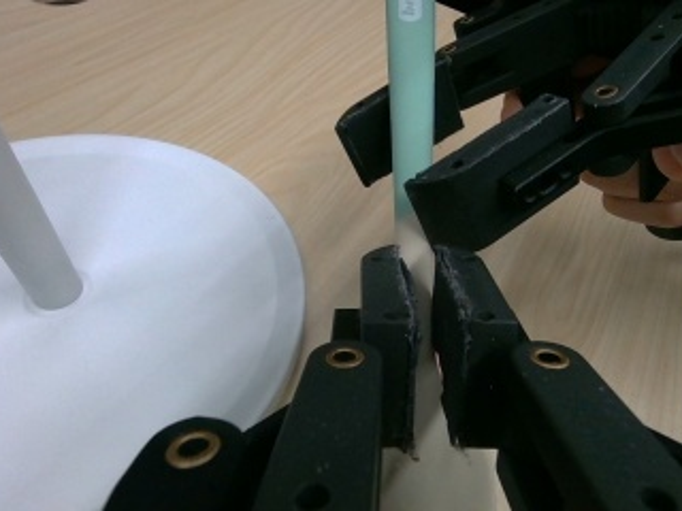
depth of the surface at (463, 75)
Report lengths in centimetres. Tell me briefly.
Answer: The distance between the lens and the surface at (463, 75) is 15.2 cm.
depth of the mint-green handle seen at (410, 64)
Report lengths in centimetres. Tell me briefly.
Answer: The distance between the lens and the mint-green handle seen at (410, 64) is 9.3 cm.
depth of the surface at (269, 137)
Report lengths in centimetres. Tell me briefly.
Answer: The distance between the lens and the surface at (269, 137) is 30.5 cm.
depth of the surface at (397, 262)
Report lengths in centimetres. Tell me briefly.
Answer: The distance between the lens and the surface at (397, 262) is 9.5 cm.
depth of the surface at (280, 309)
Report lengths in centimetres. Tell me briefly.
Answer: The distance between the lens and the surface at (280, 309) is 21.2 cm.
